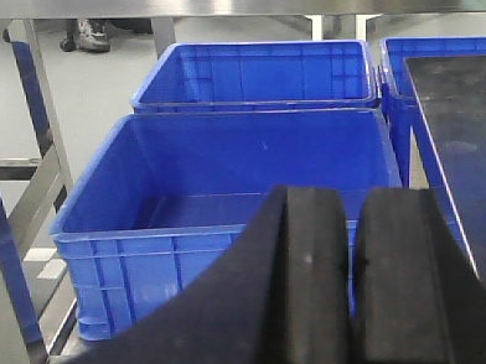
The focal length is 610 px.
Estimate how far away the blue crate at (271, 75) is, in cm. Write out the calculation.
True size ≈ 42.2 cm
Endpoints: (146, 78), (373, 74)
Size in pixels = √((373 − 146)² + (78 − 74)²) = 227 px
Distance = focal length × true size ÷ size in pixels = 610 × 42.2 ÷ 227 = 113.4 cm
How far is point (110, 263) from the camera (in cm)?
71.4
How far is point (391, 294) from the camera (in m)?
0.086
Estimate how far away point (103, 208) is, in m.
0.867
